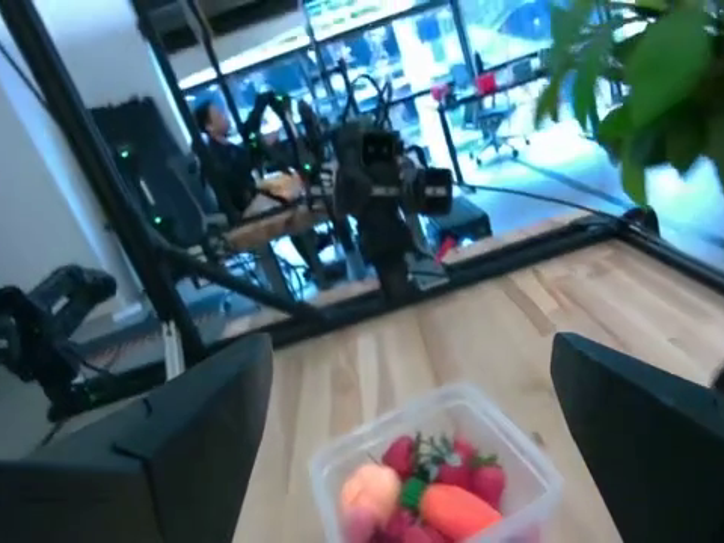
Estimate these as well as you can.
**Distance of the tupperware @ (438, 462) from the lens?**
About 41 cm

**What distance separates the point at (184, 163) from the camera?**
About 297 cm

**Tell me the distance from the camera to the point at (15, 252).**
About 374 cm

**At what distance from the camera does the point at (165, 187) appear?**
About 314 cm

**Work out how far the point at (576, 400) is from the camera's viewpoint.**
About 9 cm

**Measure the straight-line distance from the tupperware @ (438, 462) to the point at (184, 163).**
About 292 cm

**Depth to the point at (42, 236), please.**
About 373 cm

